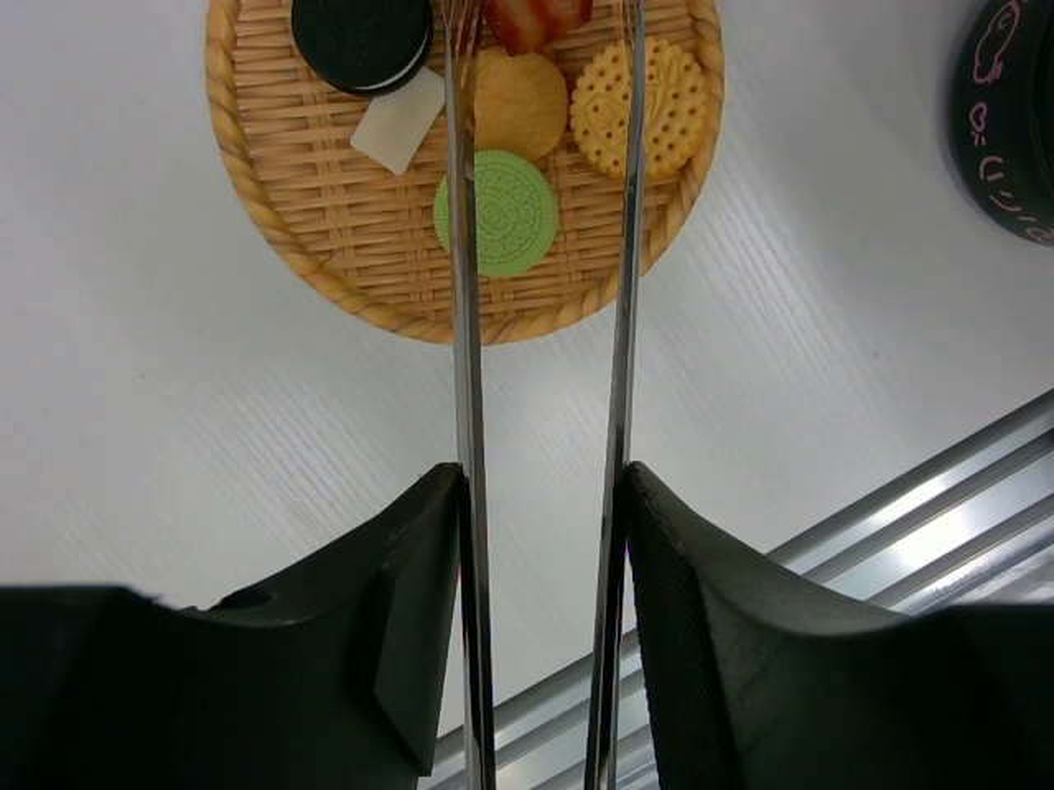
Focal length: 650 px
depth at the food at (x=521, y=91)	9 in
